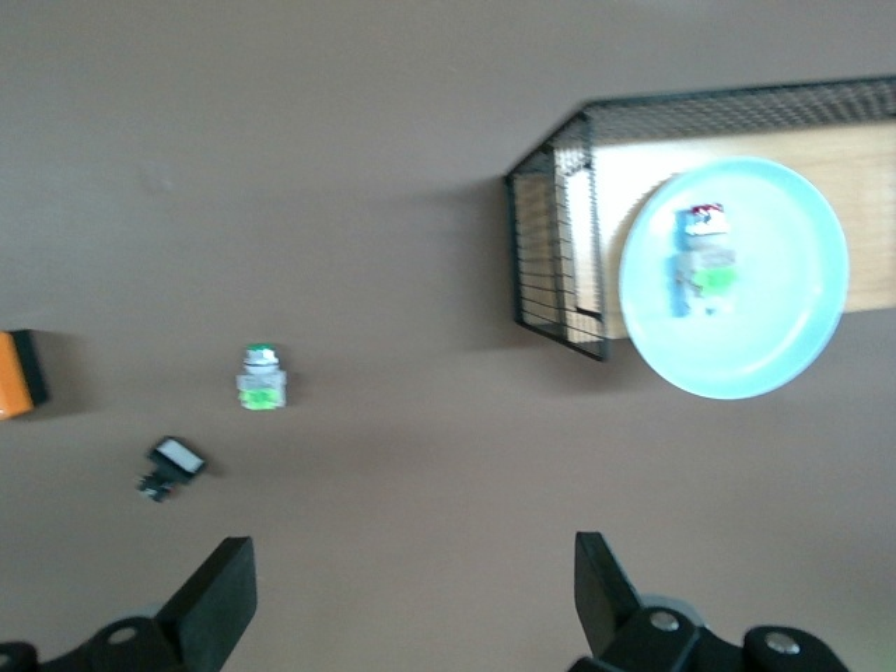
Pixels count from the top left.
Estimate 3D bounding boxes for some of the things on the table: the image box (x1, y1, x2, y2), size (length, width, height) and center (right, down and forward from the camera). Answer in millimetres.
- small black object: [137, 437, 206, 503], [66, 49, 36], [-285, 139, 551] mm

